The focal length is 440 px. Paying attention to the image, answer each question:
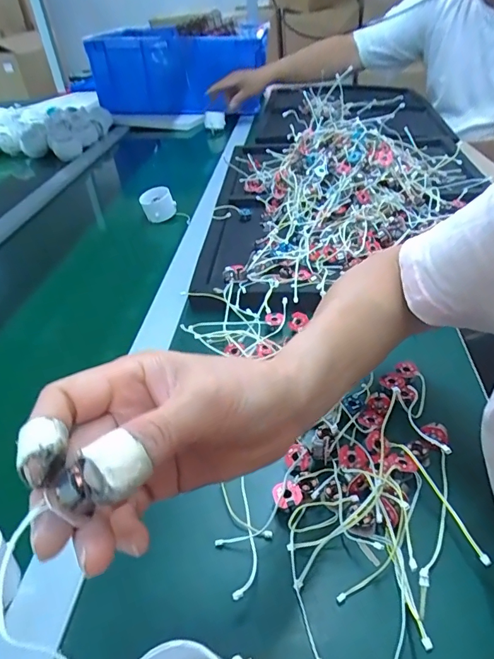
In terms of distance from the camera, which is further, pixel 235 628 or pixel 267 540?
pixel 267 540

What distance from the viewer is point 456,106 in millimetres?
1095

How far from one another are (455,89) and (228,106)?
1.833ft

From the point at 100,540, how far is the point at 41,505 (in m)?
0.022

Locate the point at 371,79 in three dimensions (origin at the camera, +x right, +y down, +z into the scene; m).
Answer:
(0.333, -0.667, 1.185)

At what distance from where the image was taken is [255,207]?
68.0cm

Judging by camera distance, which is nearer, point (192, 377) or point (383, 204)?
point (192, 377)

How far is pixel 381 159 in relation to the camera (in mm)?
654

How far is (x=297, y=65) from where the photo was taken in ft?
3.818

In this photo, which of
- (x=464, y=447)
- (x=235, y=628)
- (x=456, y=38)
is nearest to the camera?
(x=235, y=628)

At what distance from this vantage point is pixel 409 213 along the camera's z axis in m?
0.630

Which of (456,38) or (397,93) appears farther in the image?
(397,93)

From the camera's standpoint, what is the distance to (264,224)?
644 millimetres

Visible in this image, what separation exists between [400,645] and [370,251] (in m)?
0.410

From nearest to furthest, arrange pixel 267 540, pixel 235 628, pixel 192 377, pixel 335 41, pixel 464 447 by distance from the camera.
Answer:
pixel 192 377
pixel 235 628
pixel 267 540
pixel 464 447
pixel 335 41

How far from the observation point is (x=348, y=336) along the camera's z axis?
0.913 ft

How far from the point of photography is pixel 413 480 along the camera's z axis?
0.321 m

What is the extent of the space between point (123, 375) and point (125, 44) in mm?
1276

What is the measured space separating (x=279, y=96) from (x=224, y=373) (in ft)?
4.290

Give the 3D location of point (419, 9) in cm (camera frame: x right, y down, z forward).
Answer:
(40.3, -74.5, 103.6)

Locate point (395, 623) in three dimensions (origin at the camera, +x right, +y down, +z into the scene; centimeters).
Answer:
(8.4, 16.6, 24.9)

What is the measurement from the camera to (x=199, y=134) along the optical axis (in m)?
1.206

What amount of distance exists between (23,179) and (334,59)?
2.909 ft
